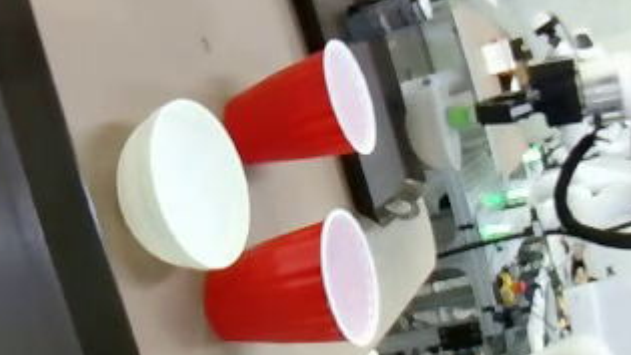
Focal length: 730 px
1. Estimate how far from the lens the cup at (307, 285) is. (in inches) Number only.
18.8
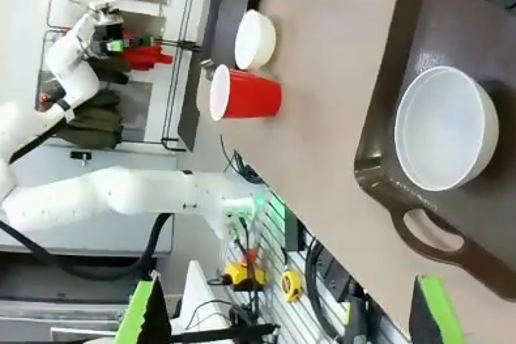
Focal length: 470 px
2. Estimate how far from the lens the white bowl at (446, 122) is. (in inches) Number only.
17.7
